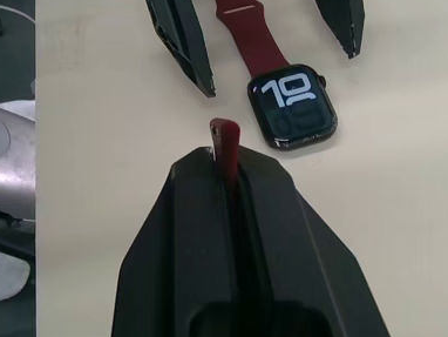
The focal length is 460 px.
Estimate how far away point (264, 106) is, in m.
0.218
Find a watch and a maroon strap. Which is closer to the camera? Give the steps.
Watch: at (290, 100), depth ≈ 21.7 cm
Maroon strap: at (239, 12), depth ≈ 26.3 cm
Comparison: 21.7 < 26.3
Closer: watch
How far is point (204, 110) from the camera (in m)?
0.237
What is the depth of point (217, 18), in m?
0.266
